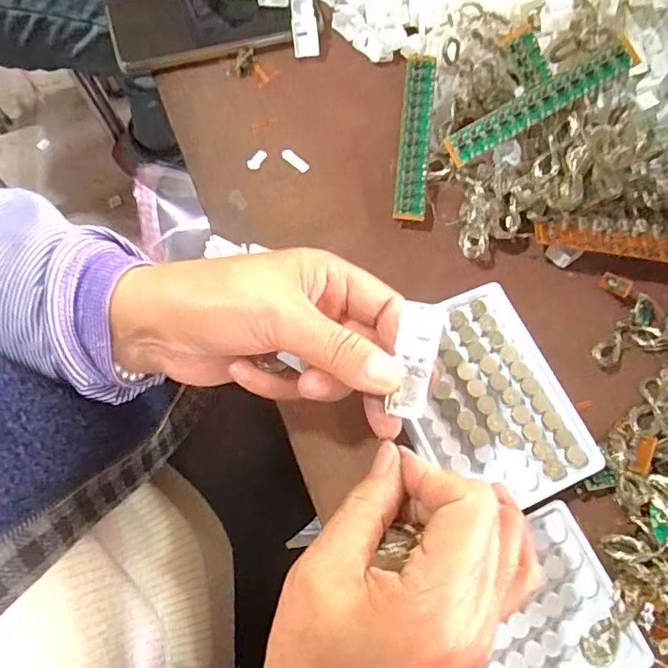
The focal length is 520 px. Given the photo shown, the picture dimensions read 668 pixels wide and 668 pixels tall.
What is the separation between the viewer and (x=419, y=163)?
0.38m

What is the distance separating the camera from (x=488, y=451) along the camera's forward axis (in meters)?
0.31

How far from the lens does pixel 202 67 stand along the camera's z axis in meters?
0.42

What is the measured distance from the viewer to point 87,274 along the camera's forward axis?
246mm

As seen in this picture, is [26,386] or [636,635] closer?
[26,386]

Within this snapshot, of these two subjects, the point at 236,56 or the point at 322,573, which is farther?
the point at 236,56

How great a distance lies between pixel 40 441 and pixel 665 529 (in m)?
0.33

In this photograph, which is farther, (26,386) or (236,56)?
(236,56)

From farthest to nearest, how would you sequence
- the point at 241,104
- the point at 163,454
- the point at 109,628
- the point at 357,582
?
the point at 241,104 > the point at 163,454 > the point at 109,628 > the point at 357,582

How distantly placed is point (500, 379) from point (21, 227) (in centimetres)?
27.4

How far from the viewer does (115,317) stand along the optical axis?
24.3cm

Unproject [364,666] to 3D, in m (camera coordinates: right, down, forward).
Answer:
(0.011, 0.115, 0.182)

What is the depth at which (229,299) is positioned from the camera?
235 millimetres

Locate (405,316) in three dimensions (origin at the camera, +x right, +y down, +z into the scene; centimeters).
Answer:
(3.5, -0.9, 25.4)

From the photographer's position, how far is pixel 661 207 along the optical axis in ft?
1.27

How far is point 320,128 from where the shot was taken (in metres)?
0.41

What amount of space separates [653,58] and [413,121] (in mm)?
190

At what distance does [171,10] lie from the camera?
51.7 centimetres

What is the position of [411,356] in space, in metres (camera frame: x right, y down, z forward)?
(0.037, 0.011, 0.247)

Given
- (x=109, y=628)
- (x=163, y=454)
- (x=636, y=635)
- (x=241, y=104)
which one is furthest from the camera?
(x=241, y=104)

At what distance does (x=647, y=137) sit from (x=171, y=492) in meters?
0.42

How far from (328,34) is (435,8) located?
0.293ft

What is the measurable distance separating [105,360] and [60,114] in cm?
132.9
